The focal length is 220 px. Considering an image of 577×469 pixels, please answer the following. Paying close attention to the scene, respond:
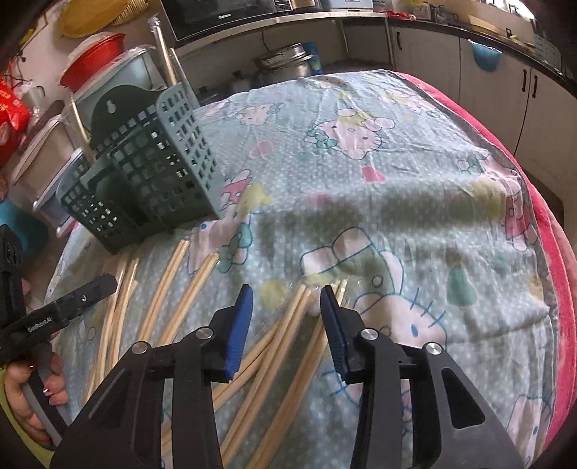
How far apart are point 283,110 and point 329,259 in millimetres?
281

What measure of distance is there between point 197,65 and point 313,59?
55.7 cm

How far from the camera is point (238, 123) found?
330 millimetres

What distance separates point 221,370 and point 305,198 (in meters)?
0.134

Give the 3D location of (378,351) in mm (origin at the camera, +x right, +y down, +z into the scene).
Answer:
(32, 40, 66)

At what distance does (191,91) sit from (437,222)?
28.98 inches

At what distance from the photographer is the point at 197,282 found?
6.29 inches

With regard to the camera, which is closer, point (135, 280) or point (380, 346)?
point (380, 346)

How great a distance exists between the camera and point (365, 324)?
0.114 meters

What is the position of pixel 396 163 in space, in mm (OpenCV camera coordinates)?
(103, -69, 181)

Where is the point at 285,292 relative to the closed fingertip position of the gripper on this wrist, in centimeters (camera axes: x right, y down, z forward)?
(-0.2, -0.1, 1.1)

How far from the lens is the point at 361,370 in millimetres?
63

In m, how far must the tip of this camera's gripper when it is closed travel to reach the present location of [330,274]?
0.031

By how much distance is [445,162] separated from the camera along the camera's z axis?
0.168 meters

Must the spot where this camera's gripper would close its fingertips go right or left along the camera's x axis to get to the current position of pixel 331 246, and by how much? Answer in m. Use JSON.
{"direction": "right", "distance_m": 0.030}

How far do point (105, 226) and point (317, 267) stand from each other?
235mm

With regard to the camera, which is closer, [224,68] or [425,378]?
[425,378]

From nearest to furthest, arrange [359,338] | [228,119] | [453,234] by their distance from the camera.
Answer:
[359,338], [453,234], [228,119]

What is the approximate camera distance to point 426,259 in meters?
0.125

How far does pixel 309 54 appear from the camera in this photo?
69.6 cm

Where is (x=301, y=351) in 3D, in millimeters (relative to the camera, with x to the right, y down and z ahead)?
(9, 65, 115)

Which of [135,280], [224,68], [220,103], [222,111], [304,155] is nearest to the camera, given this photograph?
[135,280]

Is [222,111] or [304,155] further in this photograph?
[222,111]

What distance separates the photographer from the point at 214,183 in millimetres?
209

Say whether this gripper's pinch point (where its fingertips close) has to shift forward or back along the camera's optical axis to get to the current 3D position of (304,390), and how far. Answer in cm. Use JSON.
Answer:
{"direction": "back", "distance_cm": 3.1}

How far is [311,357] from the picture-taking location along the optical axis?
11.0 centimetres

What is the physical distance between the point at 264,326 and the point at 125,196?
174 mm
